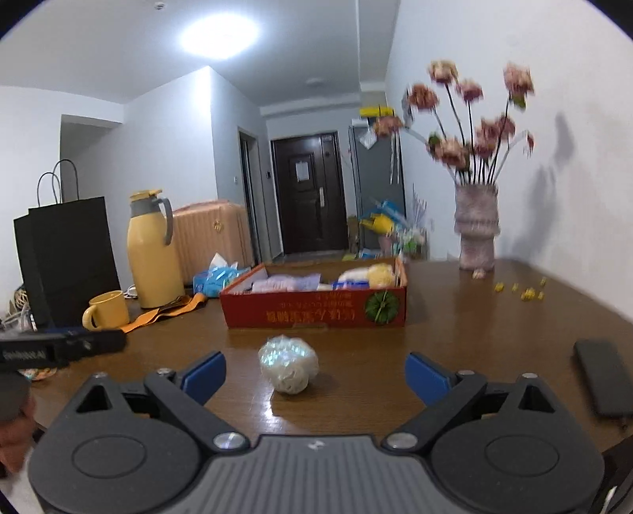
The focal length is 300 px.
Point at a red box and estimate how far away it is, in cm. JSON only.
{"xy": [343, 307], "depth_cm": 47.3}
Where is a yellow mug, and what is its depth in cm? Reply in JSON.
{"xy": [106, 311], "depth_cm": 54.7}
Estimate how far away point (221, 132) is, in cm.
294.8
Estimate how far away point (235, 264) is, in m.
0.76
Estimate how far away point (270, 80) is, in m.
3.26
